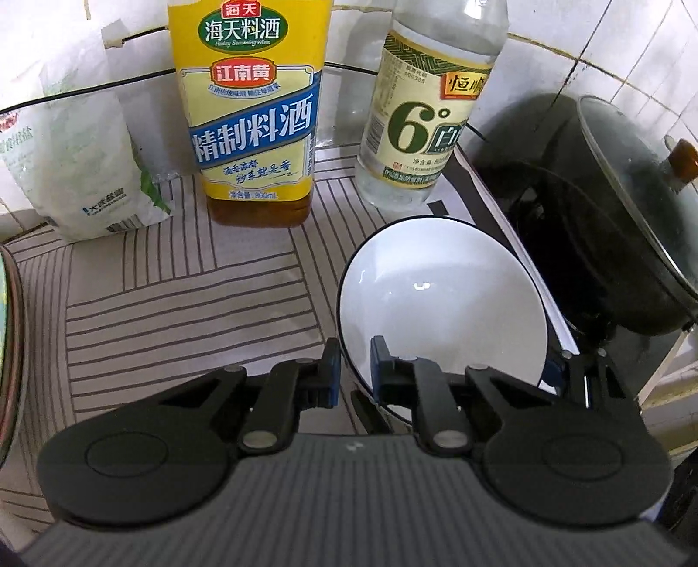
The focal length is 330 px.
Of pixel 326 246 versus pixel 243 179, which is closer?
pixel 243 179

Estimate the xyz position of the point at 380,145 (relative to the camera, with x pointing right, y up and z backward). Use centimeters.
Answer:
(1.8, 8.0, -20.0)

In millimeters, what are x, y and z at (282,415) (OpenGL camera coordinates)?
(-16, -33, -68)

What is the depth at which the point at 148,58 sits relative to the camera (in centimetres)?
14.2

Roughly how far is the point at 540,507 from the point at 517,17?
324 millimetres

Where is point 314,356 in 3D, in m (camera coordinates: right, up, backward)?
(-0.023, -0.052, -0.191)

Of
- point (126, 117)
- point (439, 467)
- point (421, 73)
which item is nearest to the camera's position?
point (439, 467)

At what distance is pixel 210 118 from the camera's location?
13.8 centimetres

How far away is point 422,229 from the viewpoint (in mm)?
179

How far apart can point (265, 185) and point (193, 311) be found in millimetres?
92

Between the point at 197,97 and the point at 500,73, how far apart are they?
278 mm

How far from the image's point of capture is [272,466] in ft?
0.17

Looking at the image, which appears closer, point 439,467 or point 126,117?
point 439,467

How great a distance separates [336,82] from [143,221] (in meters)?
0.18

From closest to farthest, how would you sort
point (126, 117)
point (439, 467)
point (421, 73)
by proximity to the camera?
1. point (439, 467)
2. point (421, 73)
3. point (126, 117)

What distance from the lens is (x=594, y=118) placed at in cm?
24.3

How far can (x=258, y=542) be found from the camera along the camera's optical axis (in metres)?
0.03

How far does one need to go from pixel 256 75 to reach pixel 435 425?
0.479 feet

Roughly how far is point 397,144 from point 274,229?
103mm

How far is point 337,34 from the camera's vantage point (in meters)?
0.18

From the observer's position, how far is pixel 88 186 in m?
0.15

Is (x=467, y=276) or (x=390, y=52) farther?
(x=467, y=276)

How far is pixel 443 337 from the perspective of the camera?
18.6 cm
